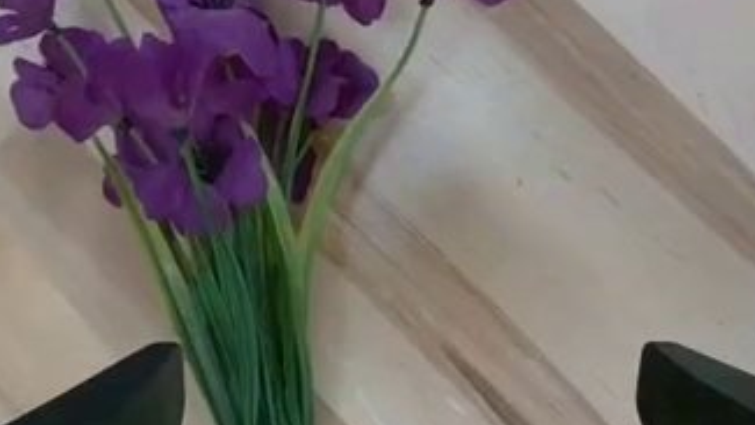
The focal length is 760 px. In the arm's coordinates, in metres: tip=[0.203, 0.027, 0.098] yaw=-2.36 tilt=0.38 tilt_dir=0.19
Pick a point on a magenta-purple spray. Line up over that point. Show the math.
Magenta-purple spray: pixel (235, 52)
Spot straight below the gripper: (517, 263)
Error right in the image ~ -0.059 m
Error up in the image ~ 0.054 m
Image right, in the arm's axes = (cos(yaw), sin(yaw)) = (cos(-2.36), sin(-2.36)) = (-0.710, -0.704)
Image up, in the arm's axes = (-sin(yaw), cos(yaw)) = (0.704, -0.710)
Move = error right * image right + error up * image up = -0.059 * (-0.710, -0.704) + 0.054 * (0.704, -0.710) = (0.080, 0.003) m
New position = tip + move = (0.203, 0.027) + (0.080, 0.003) = (0.283, 0.030) m
Length of the move = sqrt(0.080**2 + 0.003**2) = 0.080 m
Lined up to begin with (within 0.02 m)? 0.080 >= 0.02, so no
